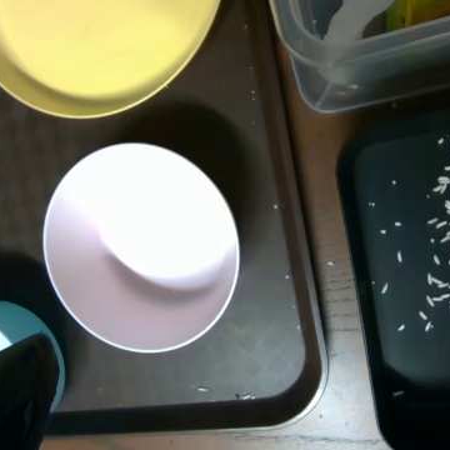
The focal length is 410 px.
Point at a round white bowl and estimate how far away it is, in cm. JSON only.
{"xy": [143, 236], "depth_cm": 27.4}
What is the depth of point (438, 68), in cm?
22.4
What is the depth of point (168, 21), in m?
0.252
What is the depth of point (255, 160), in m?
0.254
